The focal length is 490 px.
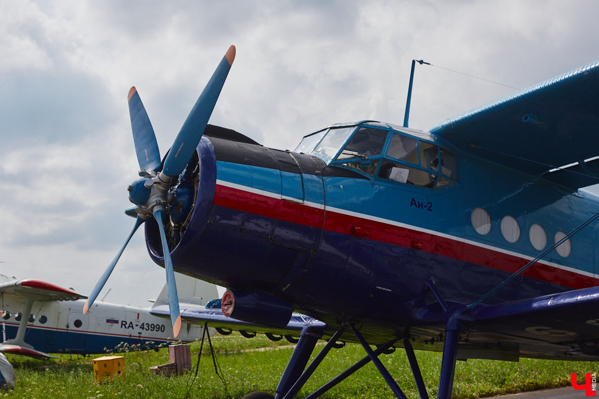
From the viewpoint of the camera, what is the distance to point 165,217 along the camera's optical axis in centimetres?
528

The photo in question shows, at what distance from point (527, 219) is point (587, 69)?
79.8 inches

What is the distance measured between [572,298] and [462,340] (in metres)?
1.99

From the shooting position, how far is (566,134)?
590 cm

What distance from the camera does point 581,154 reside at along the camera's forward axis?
6266 millimetres

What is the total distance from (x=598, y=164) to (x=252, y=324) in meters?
5.57

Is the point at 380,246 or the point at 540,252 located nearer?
the point at 380,246

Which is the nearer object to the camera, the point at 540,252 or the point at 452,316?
the point at 452,316

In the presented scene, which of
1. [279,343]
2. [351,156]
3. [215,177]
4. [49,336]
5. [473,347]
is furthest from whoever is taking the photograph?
[279,343]

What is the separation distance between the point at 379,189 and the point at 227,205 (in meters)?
1.73

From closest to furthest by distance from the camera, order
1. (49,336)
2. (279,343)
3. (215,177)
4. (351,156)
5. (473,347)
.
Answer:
(215,177) < (351,156) < (473,347) < (49,336) < (279,343)

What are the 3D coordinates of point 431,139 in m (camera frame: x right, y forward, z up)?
(1.59, 5.87, 0.72)

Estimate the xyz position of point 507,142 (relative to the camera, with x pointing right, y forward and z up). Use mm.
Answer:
(2580, 6031, 709)

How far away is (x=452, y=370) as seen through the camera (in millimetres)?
5020

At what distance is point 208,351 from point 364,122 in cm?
1616

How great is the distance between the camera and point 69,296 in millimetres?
17188

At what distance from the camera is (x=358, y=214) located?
198 inches

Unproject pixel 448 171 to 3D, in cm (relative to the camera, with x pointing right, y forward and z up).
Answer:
(178, 581, 33)

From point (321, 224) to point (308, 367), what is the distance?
2723mm

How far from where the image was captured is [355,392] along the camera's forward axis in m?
9.80

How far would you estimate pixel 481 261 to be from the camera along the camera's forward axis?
5691mm

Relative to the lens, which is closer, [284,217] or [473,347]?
[284,217]

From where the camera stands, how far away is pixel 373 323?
5871 millimetres
